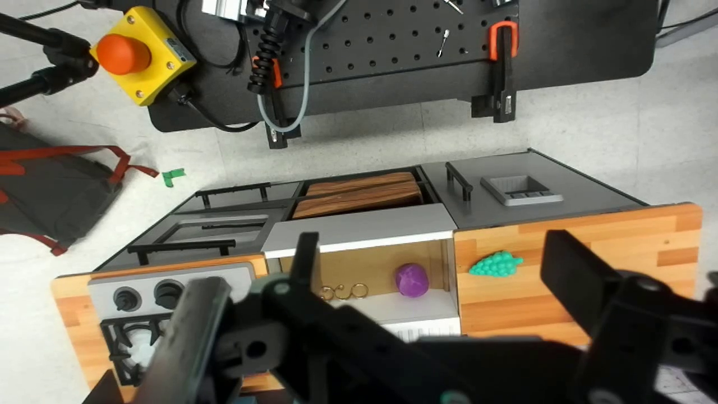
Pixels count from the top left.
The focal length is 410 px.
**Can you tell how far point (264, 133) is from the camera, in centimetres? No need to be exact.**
124 centimetres

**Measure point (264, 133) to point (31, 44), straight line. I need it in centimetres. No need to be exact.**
70 centimetres

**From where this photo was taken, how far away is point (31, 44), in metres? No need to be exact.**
1.17 metres

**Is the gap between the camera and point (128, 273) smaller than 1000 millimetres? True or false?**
true

